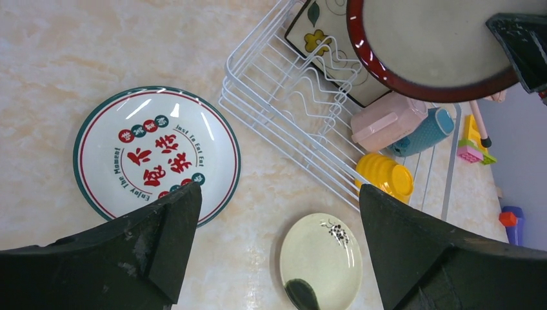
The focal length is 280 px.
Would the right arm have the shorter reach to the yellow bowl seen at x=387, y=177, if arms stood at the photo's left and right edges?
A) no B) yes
B
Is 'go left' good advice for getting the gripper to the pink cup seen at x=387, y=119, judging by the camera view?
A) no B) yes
A
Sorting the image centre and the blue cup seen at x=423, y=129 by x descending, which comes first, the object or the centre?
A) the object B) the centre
A
